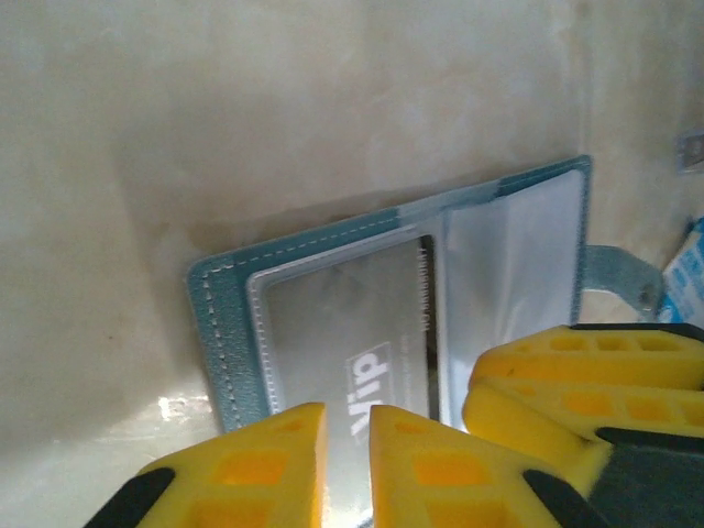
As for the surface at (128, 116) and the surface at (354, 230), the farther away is the surface at (354, 230).
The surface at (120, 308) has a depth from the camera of 9.0 centimeters.
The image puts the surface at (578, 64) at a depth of 15.9 centimeters.
